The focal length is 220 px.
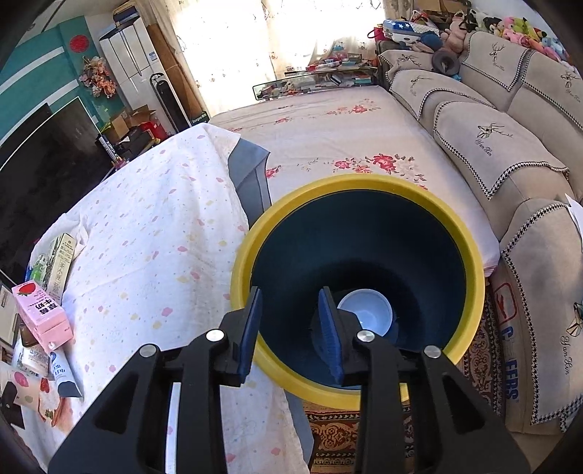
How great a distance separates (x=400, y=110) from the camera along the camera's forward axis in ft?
4.19

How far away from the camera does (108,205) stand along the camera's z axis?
10.71 inches

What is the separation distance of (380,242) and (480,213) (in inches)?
29.72

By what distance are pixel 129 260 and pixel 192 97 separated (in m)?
2.68

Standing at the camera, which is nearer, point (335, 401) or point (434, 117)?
point (335, 401)

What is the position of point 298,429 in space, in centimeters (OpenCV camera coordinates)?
(0.9, 17.7, 15.1)

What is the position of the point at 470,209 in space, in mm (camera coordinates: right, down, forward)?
(729, -117, 678)

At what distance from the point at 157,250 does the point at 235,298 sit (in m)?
0.08

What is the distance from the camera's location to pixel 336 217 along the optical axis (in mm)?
268

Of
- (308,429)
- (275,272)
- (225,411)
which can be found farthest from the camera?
(275,272)

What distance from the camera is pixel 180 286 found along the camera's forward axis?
6.09 inches

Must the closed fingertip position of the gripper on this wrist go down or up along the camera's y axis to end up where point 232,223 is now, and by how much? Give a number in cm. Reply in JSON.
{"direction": "up", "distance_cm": 5.3}

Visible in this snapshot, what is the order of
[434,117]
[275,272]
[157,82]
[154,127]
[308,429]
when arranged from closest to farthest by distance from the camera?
1. [308,429]
2. [275,272]
3. [434,117]
4. [157,82]
5. [154,127]

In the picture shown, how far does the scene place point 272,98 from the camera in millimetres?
1972

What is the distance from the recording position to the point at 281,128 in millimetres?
1432

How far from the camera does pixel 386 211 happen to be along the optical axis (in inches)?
9.65

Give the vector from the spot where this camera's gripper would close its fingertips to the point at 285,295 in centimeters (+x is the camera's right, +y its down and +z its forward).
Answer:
(-0.6, 3.3, 14.0)

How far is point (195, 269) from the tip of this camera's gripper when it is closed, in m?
0.09

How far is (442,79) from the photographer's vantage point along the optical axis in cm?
90.4

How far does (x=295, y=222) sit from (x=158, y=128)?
7.666 ft

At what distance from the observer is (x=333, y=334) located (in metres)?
0.08

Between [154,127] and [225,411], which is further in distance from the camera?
[154,127]

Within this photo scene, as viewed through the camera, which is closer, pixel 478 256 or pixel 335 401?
pixel 335 401

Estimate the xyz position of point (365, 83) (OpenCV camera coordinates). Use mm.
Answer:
(735, -1492, 1687)

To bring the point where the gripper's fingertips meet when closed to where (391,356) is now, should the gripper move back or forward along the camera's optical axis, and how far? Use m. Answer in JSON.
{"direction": "back", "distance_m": 0.065}

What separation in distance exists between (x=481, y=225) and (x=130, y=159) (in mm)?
2403

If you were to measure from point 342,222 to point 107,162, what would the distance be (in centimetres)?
214.3
